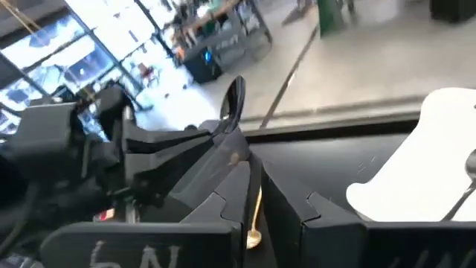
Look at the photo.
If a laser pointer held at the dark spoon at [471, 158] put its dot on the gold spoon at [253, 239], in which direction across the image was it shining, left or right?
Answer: left
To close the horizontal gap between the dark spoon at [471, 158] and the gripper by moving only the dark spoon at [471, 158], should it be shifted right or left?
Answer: left
